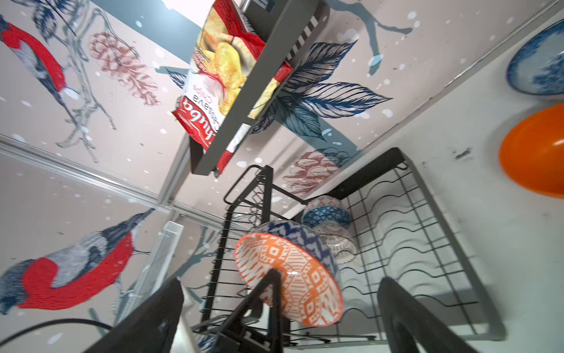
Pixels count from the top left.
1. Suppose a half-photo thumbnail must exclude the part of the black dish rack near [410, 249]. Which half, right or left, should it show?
left
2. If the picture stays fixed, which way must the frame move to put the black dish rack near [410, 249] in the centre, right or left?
right
